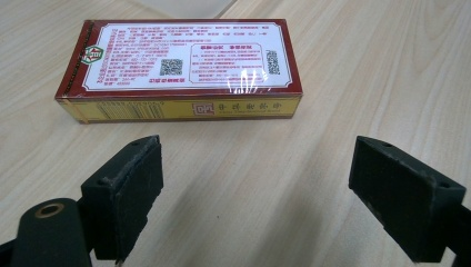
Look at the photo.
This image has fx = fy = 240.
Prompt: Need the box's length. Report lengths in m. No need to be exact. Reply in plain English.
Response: The longest measurement of the box is around 0.12m.

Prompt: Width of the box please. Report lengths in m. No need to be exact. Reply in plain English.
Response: To fit around the box, the fingers should spread 0.06m.

